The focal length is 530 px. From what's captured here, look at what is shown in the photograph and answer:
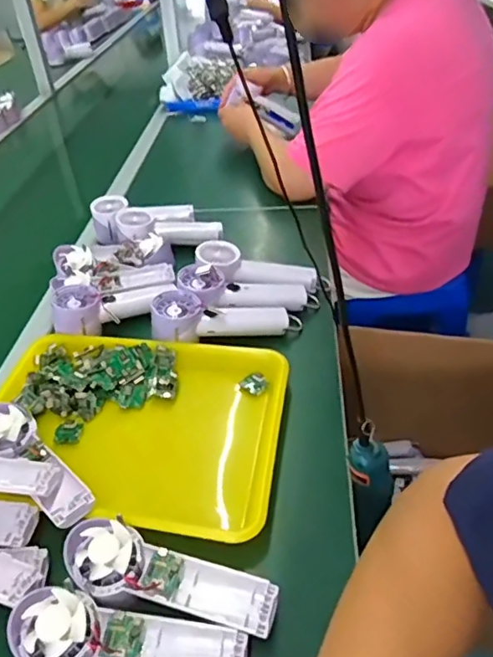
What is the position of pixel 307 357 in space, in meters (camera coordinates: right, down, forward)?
(0.080, 0.040, 0.707)

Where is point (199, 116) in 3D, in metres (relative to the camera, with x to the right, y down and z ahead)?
(-0.120, -0.532, 1.333)

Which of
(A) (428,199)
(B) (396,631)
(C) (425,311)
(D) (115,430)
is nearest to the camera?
(B) (396,631)

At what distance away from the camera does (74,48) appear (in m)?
1.911

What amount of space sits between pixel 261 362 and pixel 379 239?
1.811ft

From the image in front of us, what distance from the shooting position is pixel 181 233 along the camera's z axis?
0.851 meters

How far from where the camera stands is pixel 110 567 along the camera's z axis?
16.25 inches

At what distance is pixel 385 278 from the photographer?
1.105 metres

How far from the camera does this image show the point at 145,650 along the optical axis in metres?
0.388

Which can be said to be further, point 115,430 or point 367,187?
point 367,187

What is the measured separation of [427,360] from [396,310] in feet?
0.489

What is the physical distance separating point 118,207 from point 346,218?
1.524ft

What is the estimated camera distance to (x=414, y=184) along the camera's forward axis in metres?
1.004

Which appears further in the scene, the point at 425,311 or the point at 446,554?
the point at 425,311

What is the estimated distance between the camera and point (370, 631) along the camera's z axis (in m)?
0.286

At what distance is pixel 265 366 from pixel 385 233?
55.4 cm

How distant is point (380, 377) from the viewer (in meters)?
1.124

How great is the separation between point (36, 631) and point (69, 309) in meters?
0.400

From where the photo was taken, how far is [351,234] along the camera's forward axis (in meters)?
1.083

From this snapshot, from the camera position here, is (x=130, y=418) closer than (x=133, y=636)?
No

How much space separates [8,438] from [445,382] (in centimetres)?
83.0

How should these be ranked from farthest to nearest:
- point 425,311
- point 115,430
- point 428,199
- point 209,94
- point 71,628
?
point 209,94 → point 425,311 → point 428,199 → point 115,430 → point 71,628

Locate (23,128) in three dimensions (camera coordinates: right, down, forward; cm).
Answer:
(-66.1, -59.2, 153.2)
